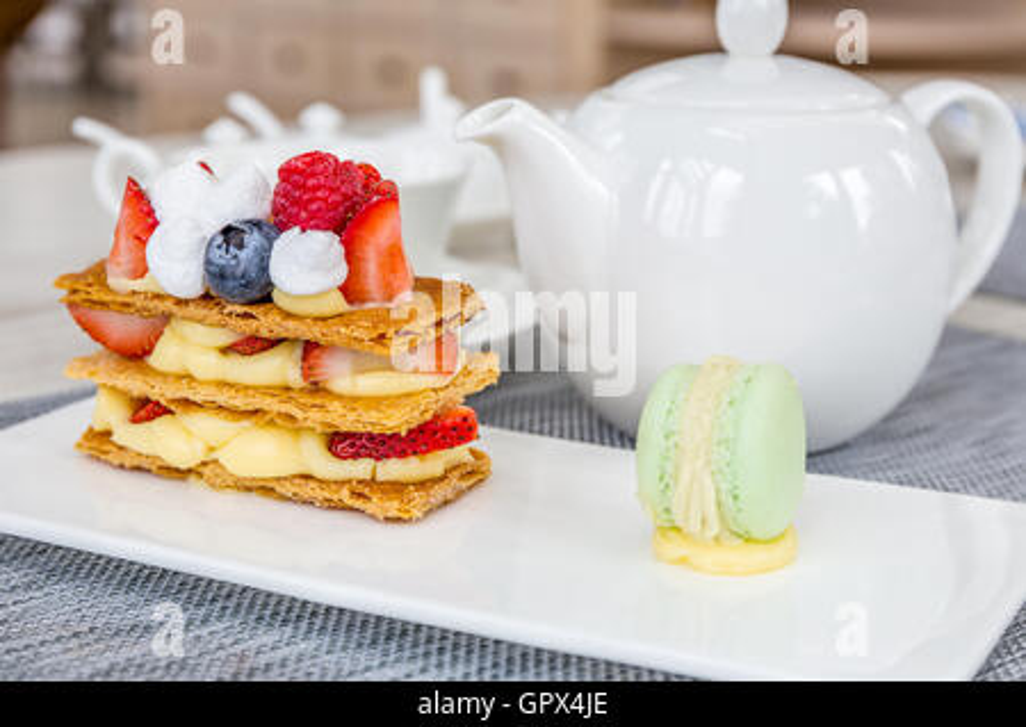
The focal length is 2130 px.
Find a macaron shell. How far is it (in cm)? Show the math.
Position in the image: (760, 452)
Edges: (755, 538), (764, 365)
Size in pixels = sqrt((764 - 755)**2 + (538 - 365)**2) = 173 px
Physical size ~ 4.0 cm
Depth = focal length * physical size / size in pixels = 2130 * 4.0 / 173 = 49.2 cm
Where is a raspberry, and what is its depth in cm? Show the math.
Position in the image: (315, 192)
Edges: (272, 210), (361, 172)
Size in pixels = sqrt((361 - 272)**2 + (210 - 172)**2) = 97 px
Physical size ~ 2.4 cm
Depth = focal length * physical size / size in pixels = 2130 * 2.4 / 97 = 52.7 cm
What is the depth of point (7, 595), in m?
0.501
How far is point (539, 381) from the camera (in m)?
0.677
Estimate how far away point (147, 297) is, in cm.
55.1
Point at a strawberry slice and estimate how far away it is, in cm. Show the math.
Position in the image: (411, 440)
Edges: (331, 452), (475, 425)
Size in pixels = sqrt((475 - 331)**2 + (452 - 425)**2) = 147 px
Physical size ~ 3.7 cm
Depth = focal length * physical size / size in pixels = 2130 * 3.7 / 147 = 53.6 cm
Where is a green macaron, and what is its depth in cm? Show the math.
Position in the image: (728, 443)
Edges: (655, 384), (796, 504)
Size in pixels = sqrt((796 - 655)**2 + (504 - 384)**2) = 185 px
Physical size ~ 4.3 cm
Depth = focal length * physical size / size in pixels = 2130 * 4.3 / 185 = 49.5 cm
